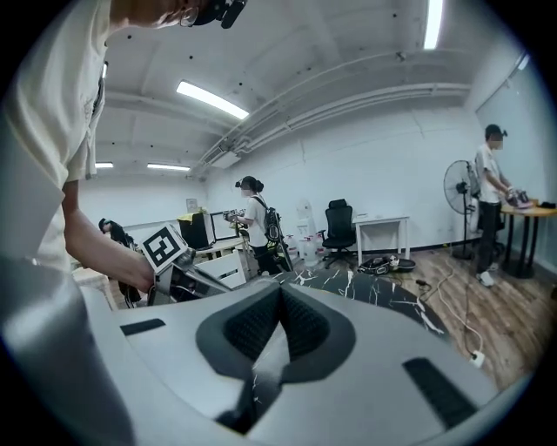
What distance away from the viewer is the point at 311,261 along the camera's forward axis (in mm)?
2368

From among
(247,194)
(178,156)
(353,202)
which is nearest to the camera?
(247,194)

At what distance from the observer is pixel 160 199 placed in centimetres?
362.0

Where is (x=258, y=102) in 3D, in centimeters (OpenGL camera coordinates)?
(-46.5, 269.1, -235.0)

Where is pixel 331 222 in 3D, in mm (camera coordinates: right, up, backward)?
(979, -23, -2390)

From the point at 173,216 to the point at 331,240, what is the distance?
5091mm

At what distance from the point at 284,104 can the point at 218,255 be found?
3138 mm

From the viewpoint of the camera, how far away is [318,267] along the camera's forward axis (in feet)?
7.096

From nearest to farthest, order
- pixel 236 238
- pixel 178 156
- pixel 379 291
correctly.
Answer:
pixel 379 291 → pixel 236 238 → pixel 178 156

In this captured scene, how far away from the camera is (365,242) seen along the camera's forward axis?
221.7 cm

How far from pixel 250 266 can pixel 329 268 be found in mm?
1647

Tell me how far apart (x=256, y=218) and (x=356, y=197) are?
189.9 centimetres

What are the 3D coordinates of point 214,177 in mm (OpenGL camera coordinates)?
(-2581, 1753, -4769)

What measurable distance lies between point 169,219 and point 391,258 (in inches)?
237.87

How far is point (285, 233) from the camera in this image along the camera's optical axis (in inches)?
125.98

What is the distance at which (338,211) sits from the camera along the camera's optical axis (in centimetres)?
230.7

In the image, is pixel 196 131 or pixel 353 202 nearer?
pixel 353 202

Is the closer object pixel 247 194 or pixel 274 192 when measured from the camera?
pixel 247 194

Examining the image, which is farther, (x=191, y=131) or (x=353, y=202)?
(x=191, y=131)

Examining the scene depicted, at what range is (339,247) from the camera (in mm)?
1897

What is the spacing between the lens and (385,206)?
6.439 ft

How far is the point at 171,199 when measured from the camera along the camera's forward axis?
3942 mm

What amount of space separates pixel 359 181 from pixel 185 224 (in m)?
2.894
